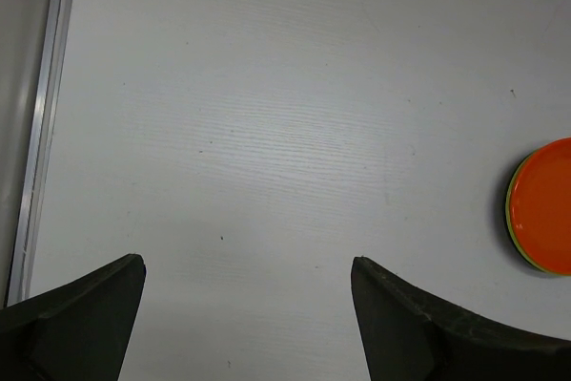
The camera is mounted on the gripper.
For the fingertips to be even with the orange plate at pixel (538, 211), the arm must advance 20 cm.
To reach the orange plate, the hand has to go right.
